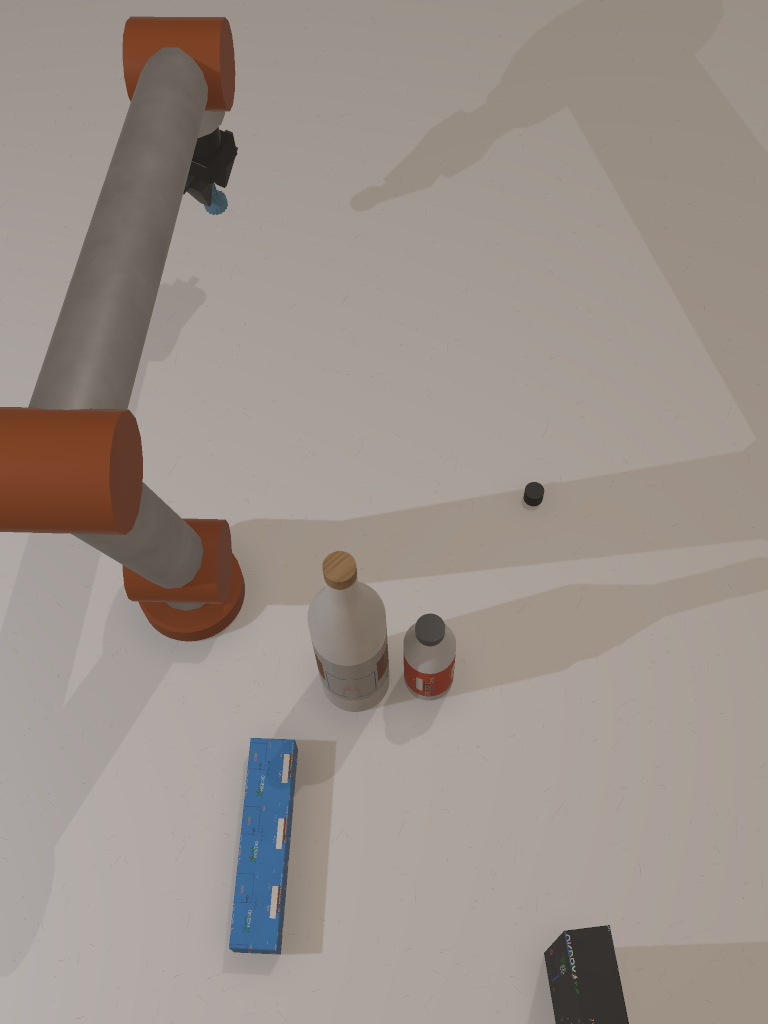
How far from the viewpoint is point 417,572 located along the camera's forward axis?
1307 millimetres

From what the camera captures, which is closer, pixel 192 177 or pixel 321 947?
pixel 321 947

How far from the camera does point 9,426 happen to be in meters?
0.79

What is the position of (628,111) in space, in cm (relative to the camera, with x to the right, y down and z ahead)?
(35.7, -58.5, 163.8)

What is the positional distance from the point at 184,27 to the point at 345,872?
879mm

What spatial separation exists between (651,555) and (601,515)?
0.07 metres

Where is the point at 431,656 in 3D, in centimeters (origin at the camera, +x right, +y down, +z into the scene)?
(4.8, 14.6, 113.2)

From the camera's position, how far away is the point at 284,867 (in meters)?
1.12

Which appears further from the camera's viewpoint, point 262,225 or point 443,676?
point 262,225

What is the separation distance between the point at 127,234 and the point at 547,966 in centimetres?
79.0

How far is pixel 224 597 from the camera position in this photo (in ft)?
4.01

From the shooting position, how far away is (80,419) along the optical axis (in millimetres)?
794

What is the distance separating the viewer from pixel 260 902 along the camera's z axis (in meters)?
1.11

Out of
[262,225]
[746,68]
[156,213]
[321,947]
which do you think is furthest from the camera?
[746,68]

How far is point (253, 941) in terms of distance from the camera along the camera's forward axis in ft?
3.57

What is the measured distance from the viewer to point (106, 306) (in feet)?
2.91

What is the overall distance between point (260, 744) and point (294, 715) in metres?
0.07

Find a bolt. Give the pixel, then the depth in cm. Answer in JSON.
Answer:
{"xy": [217, 202], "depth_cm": 136.2}
